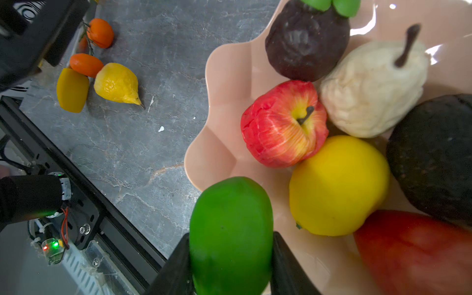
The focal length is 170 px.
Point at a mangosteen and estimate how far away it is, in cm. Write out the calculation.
Position in the image: (306, 40)
Endpoints: (273, 22), (346, 46)
Size in pixels = √((346 − 273)² + (46 − 22)²) = 77 px
Physical size ≈ 5.4 cm
Depth = focal length × physical size ÷ size in pixels = 170 × 5.4 ÷ 77 = 11.9 cm
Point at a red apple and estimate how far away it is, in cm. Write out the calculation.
Position in the image: (281, 128)
Endpoints: (268, 91), (302, 160)
Size in pixels = √((302 − 268)² + (160 − 91)²) = 77 px
Physical size ≈ 5.5 cm
Depth = focal length × physical size ÷ size in pixels = 170 × 5.5 ÷ 77 = 12.1 cm
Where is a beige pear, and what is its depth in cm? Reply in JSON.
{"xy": [370, 89], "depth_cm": 10.0}
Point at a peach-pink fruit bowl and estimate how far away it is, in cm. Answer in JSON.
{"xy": [219, 84], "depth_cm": 16.2}
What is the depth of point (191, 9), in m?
0.255
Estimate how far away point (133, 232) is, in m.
0.240
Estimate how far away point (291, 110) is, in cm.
12.1
